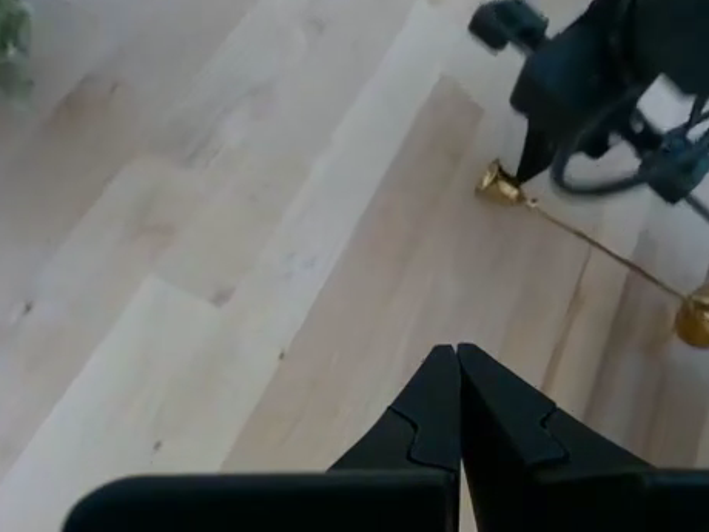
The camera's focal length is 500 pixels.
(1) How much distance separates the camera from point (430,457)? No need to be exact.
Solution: 6 centimetres
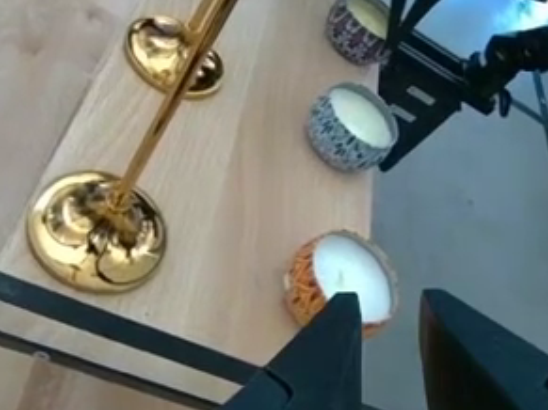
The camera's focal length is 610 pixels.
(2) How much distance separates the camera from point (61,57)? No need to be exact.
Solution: 56 centimetres
